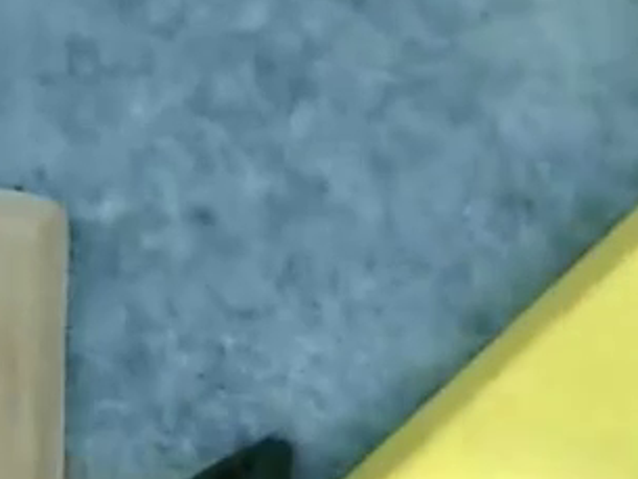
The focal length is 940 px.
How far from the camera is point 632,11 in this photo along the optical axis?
0.312 feet

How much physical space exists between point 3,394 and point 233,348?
0.084ft

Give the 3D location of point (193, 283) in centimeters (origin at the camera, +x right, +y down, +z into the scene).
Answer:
(-1.4, 0.5, 10.8)

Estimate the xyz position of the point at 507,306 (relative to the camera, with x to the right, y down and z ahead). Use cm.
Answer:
(2.1, 0.8, 10.6)

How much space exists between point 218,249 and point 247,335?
1.1 cm

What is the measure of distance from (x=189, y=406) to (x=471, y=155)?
0.148 feet

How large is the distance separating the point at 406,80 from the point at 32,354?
0.049 meters

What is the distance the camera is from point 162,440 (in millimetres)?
115

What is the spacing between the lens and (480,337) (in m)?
0.108

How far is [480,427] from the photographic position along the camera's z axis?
4.13 inches

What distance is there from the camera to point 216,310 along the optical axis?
0.109 meters

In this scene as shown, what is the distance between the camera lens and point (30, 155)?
0.341ft

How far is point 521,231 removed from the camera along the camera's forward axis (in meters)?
0.103

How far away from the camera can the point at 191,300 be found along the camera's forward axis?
10.9 centimetres

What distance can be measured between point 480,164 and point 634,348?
2.6cm

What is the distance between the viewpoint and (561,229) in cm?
10.3

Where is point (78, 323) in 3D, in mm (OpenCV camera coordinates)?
(-28, 10, 110)

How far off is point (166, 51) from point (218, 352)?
0.035m
